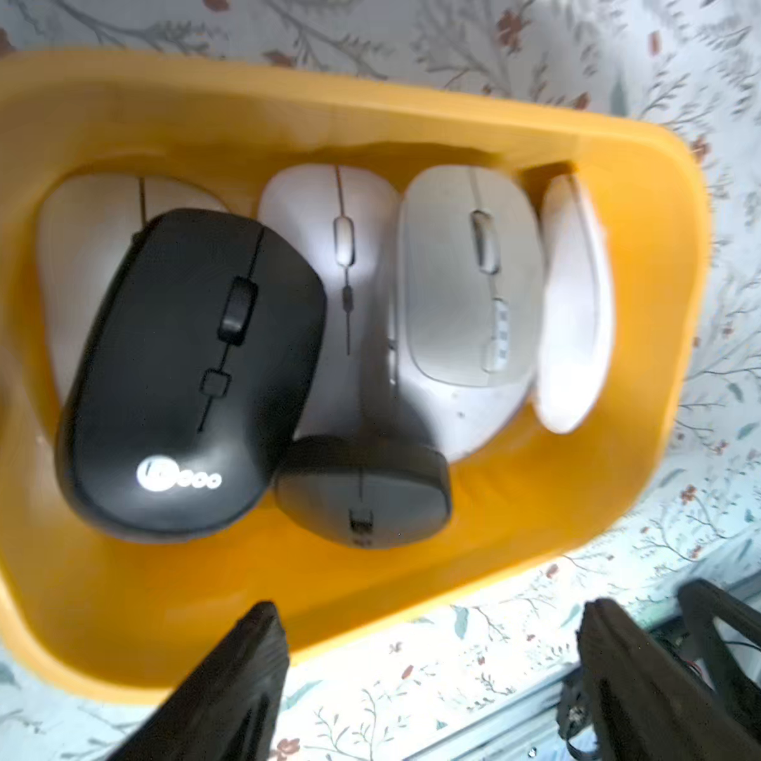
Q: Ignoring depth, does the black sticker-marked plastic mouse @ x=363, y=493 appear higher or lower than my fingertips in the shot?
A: In the shot, the black sticker-marked plastic mouse @ x=363, y=493 appears higher than the fingertips.
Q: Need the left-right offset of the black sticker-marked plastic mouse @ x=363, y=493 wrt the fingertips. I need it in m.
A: 0.02 metres left, approximately.
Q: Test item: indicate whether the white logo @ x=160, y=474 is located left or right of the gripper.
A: Left.
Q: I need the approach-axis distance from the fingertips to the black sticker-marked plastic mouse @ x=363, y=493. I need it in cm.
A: Close to 3 centimetres.
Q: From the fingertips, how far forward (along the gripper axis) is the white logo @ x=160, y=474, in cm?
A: 3 centimetres more.
